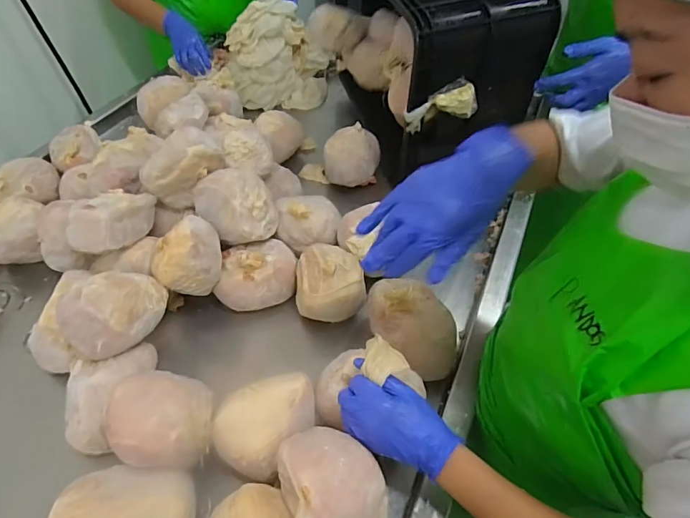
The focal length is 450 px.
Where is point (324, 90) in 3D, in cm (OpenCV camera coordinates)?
(-6.1, -47.0, 125.5)

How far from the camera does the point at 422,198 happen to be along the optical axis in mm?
403

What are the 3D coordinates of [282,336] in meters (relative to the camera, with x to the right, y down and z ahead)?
(-0.105, 0.129, 0.742)

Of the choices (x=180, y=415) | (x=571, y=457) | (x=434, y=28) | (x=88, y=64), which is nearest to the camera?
(x=571, y=457)

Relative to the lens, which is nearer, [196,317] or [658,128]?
[658,128]

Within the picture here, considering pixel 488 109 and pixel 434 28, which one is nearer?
pixel 434 28

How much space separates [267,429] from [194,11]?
128.2 centimetres

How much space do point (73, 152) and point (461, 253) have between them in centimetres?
86.9

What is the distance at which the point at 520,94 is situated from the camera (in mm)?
809

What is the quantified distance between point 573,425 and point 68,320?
576 millimetres

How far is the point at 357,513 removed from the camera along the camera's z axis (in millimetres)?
439

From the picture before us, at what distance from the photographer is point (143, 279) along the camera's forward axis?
2.056ft

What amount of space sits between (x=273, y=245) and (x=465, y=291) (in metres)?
0.332

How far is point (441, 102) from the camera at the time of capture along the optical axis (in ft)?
2.579

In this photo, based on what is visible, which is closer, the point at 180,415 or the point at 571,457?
the point at 571,457

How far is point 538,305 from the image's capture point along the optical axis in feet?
1.497

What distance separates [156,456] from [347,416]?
0.725 ft

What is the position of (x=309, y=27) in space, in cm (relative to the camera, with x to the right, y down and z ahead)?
(-10.2, -65.1, 126.1)

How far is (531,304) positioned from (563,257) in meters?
0.054

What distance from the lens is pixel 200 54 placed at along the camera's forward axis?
3.946 ft

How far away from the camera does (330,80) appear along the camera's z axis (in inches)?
49.77

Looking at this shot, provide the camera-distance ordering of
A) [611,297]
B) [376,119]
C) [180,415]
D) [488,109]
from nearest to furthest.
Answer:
[611,297] → [180,415] → [488,109] → [376,119]

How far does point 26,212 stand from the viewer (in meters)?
0.767
